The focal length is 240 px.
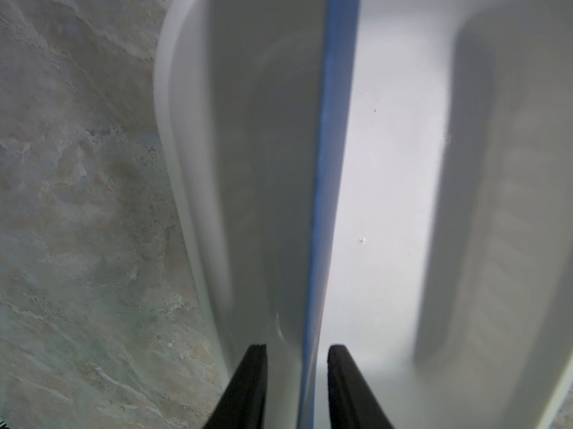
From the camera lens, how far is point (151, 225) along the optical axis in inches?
7.33

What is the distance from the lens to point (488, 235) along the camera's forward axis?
142 millimetres

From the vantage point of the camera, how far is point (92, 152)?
172 millimetres

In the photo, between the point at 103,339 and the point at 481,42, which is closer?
the point at 481,42

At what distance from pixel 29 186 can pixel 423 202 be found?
0.925ft

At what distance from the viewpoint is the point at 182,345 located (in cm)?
23.0

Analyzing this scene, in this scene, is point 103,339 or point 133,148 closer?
point 133,148

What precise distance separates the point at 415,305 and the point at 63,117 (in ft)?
0.887

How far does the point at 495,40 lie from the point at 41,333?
42.4 centimetres

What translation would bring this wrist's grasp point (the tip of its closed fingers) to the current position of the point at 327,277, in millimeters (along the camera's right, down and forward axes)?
(26, -9, 79)

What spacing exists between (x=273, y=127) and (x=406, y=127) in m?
0.075

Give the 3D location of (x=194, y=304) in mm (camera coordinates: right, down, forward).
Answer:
(-78, 72, 209)

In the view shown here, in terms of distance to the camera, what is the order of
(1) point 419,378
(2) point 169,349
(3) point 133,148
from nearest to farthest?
1. (3) point 133,148
2. (1) point 419,378
3. (2) point 169,349

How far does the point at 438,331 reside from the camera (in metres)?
0.175

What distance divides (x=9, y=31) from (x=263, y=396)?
0.771 feet

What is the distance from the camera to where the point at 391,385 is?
0.198 meters

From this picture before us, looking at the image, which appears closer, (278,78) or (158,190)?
(278,78)

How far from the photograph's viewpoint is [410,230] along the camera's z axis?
0.494 ft

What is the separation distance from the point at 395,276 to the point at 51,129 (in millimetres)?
254

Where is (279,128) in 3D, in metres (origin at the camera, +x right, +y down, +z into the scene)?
(-0.004, -0.048, 0.145)

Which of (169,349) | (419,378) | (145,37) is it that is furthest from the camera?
(169,349)

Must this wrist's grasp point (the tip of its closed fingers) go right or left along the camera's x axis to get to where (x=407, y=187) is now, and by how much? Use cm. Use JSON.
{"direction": "right", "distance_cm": 6.8}

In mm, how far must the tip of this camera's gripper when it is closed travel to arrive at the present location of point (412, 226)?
104

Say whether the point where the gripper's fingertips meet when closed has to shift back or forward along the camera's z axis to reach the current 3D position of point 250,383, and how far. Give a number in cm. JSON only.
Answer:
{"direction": "back", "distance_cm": 2.2}

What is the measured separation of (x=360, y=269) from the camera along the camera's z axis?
0.548 feet

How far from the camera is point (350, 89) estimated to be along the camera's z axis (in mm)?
128

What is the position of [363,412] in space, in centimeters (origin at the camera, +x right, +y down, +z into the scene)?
(2.0, 4.7, 6.0)
